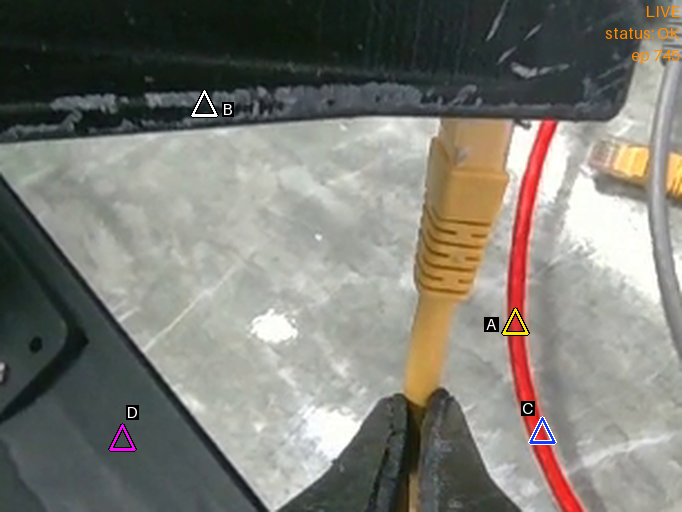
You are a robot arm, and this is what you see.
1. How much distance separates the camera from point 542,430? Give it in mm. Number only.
264
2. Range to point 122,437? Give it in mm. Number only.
341
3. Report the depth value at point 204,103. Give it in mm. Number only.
85
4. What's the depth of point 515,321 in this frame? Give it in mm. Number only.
272
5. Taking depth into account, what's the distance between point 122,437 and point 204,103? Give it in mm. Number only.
277
